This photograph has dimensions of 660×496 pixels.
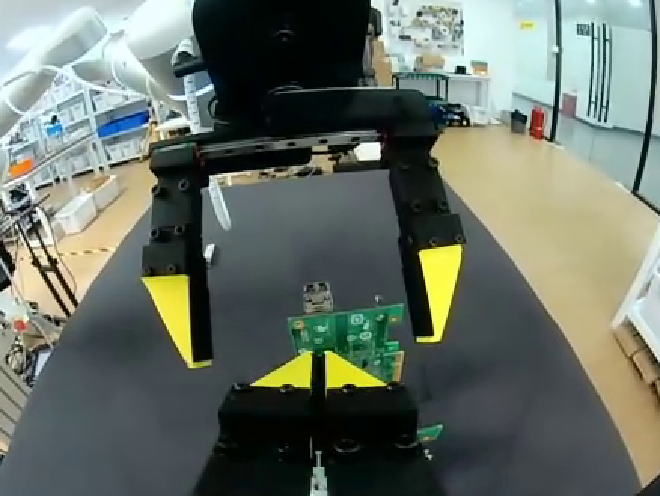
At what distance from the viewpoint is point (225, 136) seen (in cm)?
13.7

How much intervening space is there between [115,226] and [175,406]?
2.685 metres

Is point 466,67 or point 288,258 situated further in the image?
point 466,67

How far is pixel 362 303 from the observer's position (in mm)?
379

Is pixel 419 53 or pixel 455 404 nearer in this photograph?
pixel 455 404

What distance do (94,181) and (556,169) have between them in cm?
496.5

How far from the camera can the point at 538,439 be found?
0.200 metres

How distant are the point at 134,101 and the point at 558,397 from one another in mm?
5162

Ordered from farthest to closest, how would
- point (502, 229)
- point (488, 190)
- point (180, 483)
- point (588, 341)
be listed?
1. point (488, 190)
2. point (502, 229)
3. point (588, 341)
4. point (180, 483)

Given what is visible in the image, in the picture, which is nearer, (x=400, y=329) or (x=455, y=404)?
(x=455, y=404)

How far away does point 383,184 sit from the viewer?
650 mm

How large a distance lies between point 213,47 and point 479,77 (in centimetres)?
478.2

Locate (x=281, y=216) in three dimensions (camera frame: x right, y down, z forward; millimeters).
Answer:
(-89, -58, 576)

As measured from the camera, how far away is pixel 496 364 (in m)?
0.280

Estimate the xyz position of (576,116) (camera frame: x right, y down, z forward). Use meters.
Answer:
(3.127, -1.646, 2.887)

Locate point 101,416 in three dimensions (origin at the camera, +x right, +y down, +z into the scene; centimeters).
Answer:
(-25.1, 18.8, 24.7)

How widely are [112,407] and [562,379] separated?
1.580 feet

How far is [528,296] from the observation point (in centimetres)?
34.8

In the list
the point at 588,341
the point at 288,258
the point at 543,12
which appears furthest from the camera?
the point at 543,12

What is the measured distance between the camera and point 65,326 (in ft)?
1.195

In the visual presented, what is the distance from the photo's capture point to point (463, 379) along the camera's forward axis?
0.274 metres

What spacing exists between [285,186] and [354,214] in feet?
0.684

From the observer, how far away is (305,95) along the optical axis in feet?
0.429
